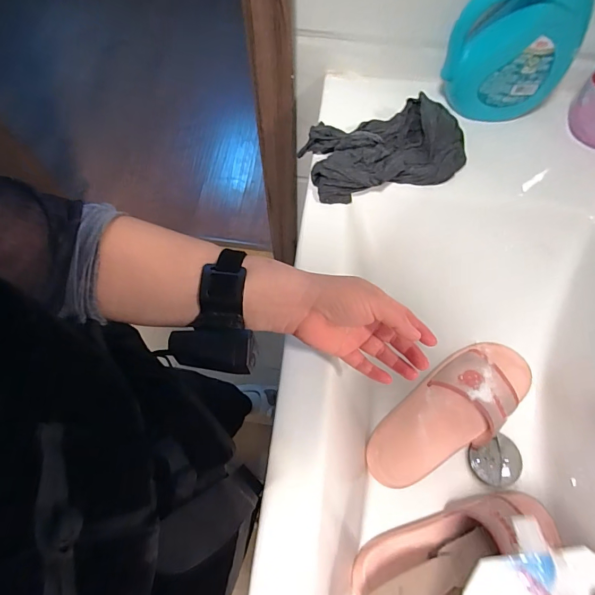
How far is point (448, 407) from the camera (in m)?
0.473
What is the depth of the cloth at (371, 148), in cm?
49.7
